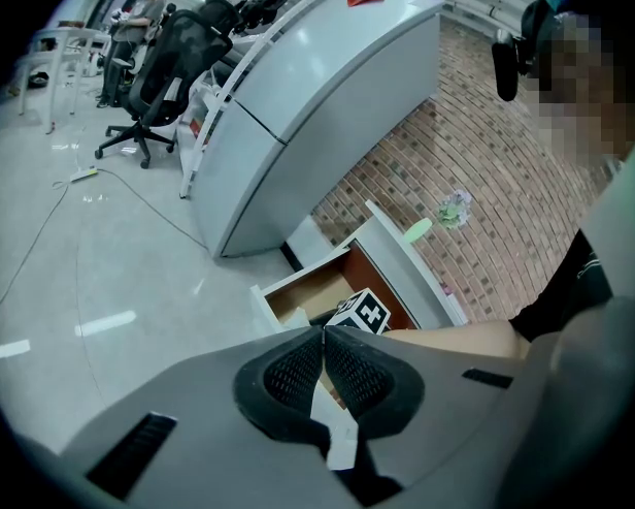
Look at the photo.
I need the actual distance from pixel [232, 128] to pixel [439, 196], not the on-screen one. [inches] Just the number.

44.0

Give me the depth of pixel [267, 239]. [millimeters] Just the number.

1008

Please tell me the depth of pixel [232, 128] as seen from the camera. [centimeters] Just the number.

53.8

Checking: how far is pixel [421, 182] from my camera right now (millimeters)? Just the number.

746

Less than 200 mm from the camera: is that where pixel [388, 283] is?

no

